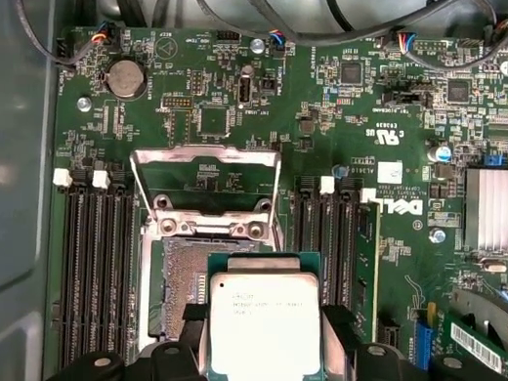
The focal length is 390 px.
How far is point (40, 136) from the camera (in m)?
0.205
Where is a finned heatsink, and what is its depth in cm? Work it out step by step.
Position in the image: (503, 199)
Opposite edges: (504, 170), (504, 250)
Size in the image = 250 − 170 = 80 px
True size ≈ 4.1 cm
Distance from the camera = focal length × true size ÷ size in the image = 390 × 4.1 ÷ 80 = 20.0 cm
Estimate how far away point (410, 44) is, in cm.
19.2
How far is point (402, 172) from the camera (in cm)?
20.7
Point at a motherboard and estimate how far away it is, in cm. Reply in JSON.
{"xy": [364, 158], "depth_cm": 20.8}
